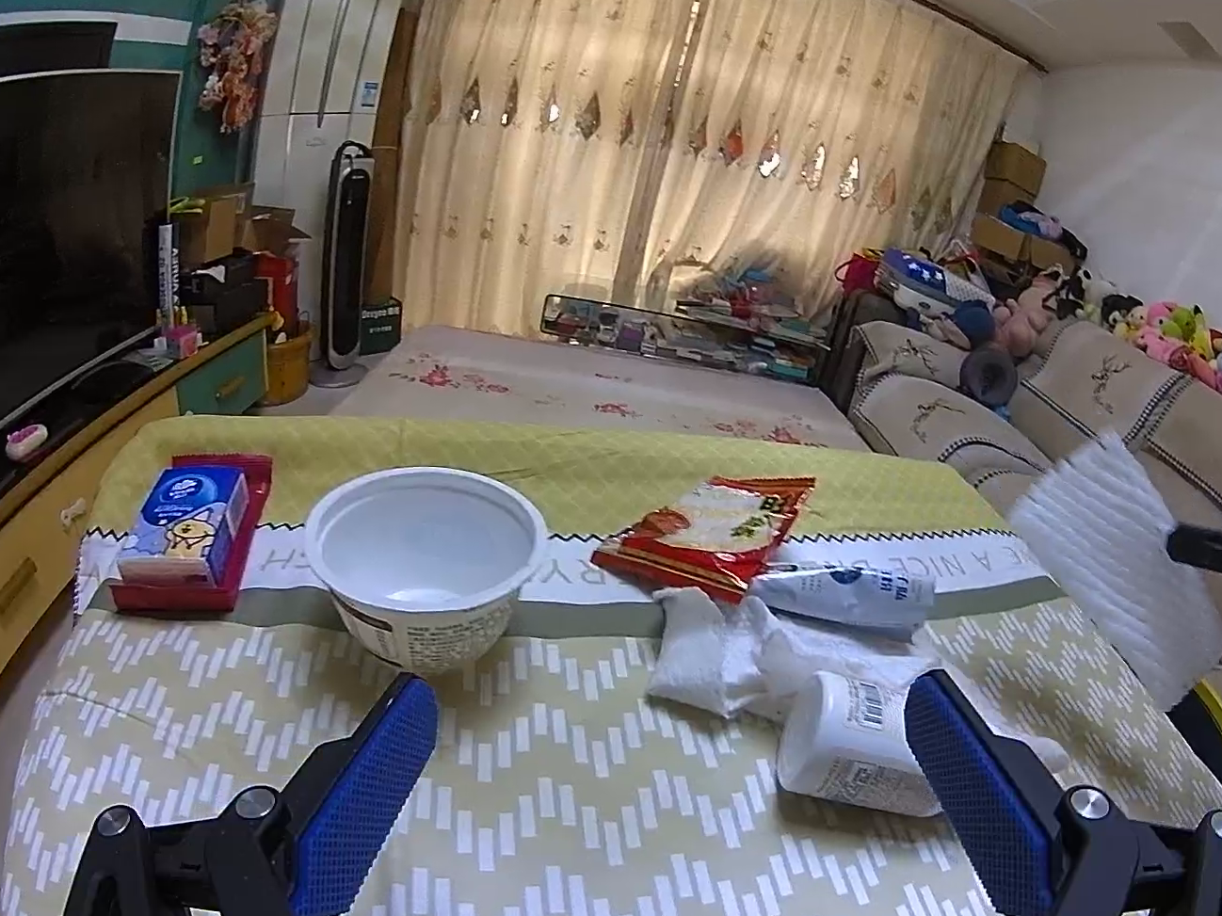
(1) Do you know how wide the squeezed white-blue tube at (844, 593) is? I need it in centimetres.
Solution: That'd be about 2.8cm.
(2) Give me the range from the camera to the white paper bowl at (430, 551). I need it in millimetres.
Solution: Looks like 230mm.
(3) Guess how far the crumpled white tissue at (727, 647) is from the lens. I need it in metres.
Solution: Roughly 0.218m.
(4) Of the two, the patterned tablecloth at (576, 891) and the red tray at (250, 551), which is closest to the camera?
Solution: the patterned tablecloth
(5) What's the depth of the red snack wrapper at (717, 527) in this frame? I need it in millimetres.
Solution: The camera is 287mm from the red snack wrapper at (717, 527).
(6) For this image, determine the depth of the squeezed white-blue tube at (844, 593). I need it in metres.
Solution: About 0.263m.
